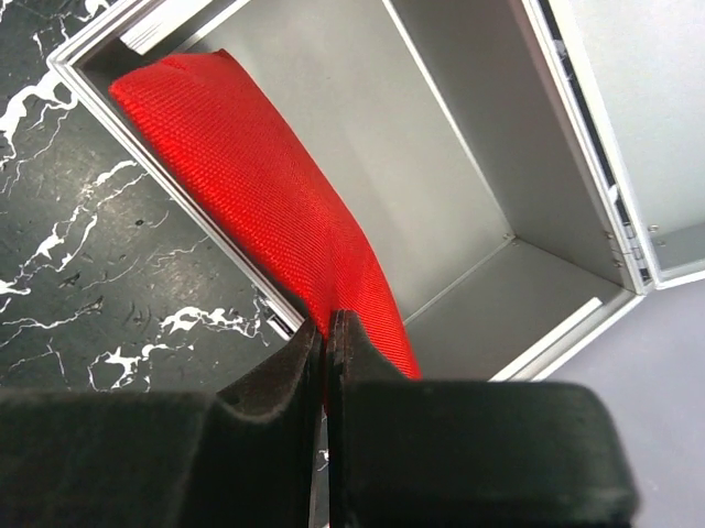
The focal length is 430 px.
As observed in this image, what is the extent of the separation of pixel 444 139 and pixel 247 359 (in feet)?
0.70

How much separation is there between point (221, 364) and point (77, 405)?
0.30 m

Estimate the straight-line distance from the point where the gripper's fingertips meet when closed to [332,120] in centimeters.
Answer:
16.9

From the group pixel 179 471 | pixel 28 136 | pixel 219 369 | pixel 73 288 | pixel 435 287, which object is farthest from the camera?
pixel 435 287

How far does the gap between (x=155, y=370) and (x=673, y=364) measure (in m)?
0.45

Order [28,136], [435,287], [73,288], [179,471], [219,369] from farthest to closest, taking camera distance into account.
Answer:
[435,287] > [219,369] > [73,288] > [28,136] > [179,471]

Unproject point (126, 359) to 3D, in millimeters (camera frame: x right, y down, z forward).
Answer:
(-157, 63, 297)

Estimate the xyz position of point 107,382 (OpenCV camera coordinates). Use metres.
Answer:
(-0.171, 0.079, 0.298)

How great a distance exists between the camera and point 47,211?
0.828 ft

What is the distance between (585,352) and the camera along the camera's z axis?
44.4 centimetres

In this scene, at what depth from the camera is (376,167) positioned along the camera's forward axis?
0.967ft

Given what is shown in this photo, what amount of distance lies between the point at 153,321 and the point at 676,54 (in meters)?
0.33

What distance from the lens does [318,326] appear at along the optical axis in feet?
0.41

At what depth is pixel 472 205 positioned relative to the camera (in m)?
0.32

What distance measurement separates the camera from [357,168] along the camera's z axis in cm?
29.2

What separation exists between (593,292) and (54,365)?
0.35 meters

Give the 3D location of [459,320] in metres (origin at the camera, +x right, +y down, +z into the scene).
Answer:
(0.076, 0.038, 0.309)

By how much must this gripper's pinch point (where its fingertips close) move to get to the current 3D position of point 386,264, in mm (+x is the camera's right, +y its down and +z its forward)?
(33, -19, 175)

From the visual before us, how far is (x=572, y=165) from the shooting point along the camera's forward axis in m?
0.21

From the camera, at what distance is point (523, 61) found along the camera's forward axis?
19.3 cm

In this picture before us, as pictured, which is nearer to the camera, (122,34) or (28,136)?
(122,34)

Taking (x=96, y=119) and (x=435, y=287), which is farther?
(x=435, y=287)

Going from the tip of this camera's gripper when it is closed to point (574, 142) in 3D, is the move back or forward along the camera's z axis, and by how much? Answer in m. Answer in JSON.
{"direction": "forward", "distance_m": 0.052}

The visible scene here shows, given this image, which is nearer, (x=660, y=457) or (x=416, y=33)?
(x=416, y=33)

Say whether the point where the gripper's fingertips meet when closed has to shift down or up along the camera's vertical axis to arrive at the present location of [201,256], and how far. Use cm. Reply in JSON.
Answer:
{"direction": "up", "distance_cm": 2.4}

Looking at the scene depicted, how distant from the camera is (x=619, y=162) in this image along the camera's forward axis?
20.3cm

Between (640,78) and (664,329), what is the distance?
31.5 cm
